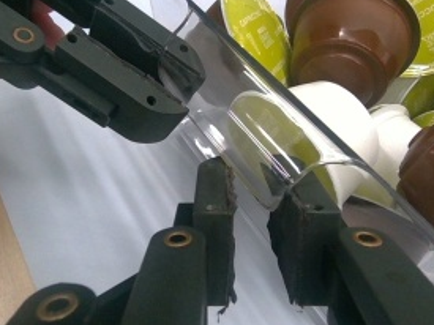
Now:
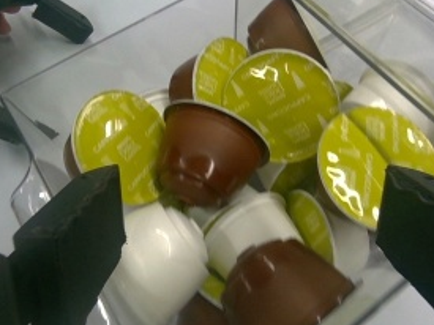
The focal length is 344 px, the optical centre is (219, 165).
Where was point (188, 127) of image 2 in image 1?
[342, 6]
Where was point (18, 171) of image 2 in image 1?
hidden
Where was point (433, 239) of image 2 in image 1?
on the gripper
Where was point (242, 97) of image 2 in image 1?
out of view
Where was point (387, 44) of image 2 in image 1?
out of view
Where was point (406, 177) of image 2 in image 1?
on the gripper
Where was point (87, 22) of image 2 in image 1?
out of view
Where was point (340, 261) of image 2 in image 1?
out of view
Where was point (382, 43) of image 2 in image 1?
out of view
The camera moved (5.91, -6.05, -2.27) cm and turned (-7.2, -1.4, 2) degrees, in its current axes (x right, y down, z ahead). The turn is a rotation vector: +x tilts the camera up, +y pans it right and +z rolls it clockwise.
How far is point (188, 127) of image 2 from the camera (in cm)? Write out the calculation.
Match in image 1: (342, 6)
Lens distortion: small
With the camera's turn undone = (342, 6) rotated by (7.2, 1.4, -2) degrees = (354, -57)
Parallax in y = -57 − 127 = -184 px
Pixels from centre = -57 − 165 = -222 px
Depth = (focal length × move down − pixels from centre × move ahead) / parallax = (344 × (-6.05) − (-222) × (-2.27)) / (-184) = (-2081.2 − 503.94) / (-184) = -2585.14 / (-184) = 14.0 cm
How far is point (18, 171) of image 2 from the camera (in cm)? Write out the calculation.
Match in image 1: hidden, so can't triangulate
Depth by eye ≈ 23.3 cm
